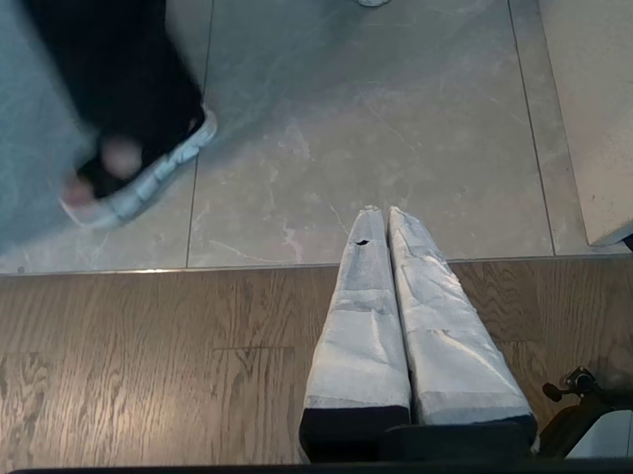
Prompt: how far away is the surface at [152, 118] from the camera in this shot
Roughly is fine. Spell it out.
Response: seven hundred millimetres

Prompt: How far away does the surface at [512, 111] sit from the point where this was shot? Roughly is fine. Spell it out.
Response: seven hundred seventy-two millimetres

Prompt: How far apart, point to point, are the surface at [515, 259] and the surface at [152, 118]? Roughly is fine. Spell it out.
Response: six hundred twenty-nine millimetres

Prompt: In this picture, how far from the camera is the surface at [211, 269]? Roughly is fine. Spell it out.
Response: seven hundred twenty-one millimetres

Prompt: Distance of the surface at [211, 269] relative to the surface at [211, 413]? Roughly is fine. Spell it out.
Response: two hundred twenty-three millimetres

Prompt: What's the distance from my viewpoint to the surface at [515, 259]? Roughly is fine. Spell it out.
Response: six hundred eighty-two millimetres

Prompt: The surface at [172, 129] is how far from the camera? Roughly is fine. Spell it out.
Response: seven hundred thirty-eight millimetres

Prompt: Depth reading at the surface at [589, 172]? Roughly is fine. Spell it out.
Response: six hundred seventy millimetres

